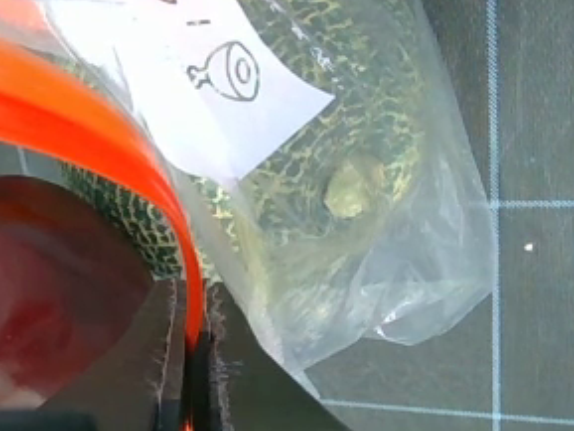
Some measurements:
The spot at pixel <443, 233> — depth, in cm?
About 30.0 centimetres
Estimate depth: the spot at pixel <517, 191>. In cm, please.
About 31.5 centimetres
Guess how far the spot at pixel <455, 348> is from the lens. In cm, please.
About 35.6 centimetres
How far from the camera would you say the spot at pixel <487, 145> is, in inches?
About 12.1 inches
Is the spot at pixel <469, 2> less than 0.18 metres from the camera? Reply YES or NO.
NO
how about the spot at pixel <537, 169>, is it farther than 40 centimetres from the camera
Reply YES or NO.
NO
